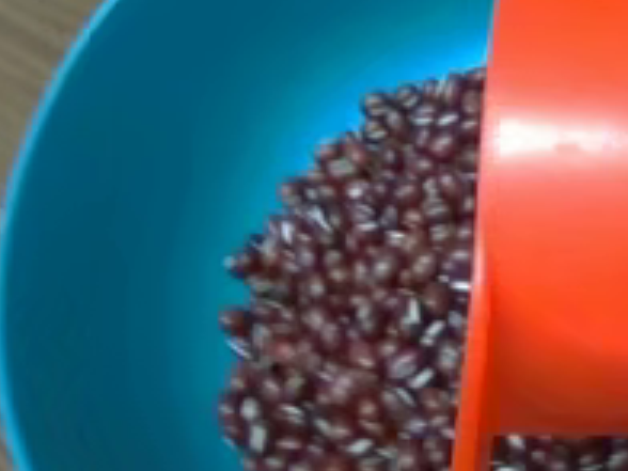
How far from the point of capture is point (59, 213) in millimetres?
221

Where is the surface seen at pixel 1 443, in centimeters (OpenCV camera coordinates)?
(-8.9, 6.1, 32.4)

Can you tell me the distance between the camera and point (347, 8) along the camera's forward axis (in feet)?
0.799

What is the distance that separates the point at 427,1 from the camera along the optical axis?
0.798ft

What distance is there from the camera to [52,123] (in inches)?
8.62

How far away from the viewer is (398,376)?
0.712 feet

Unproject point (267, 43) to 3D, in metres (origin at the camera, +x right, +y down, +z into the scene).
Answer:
(-0.010, -0.044, 0.244)

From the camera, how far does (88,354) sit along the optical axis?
219 mm

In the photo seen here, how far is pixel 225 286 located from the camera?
9.86 inches

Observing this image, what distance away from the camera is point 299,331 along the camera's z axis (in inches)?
9.26

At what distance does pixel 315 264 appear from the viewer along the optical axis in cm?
24.1

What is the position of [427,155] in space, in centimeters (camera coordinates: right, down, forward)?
(2.7, -1.9, 24.2)

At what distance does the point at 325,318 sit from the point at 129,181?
51 millimetres
